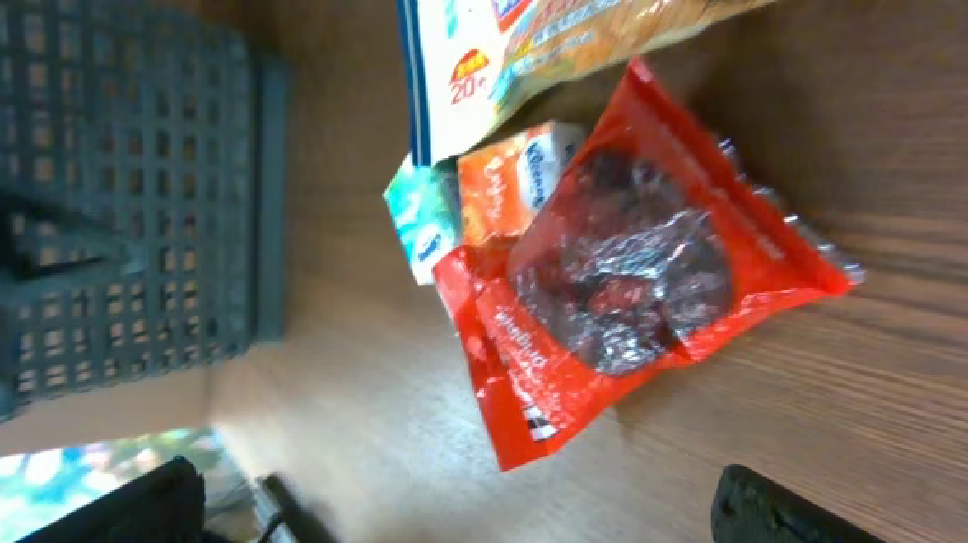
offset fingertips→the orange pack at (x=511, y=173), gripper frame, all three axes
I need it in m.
0.026 m to the right, 0.016 m up, 0.194 m forward
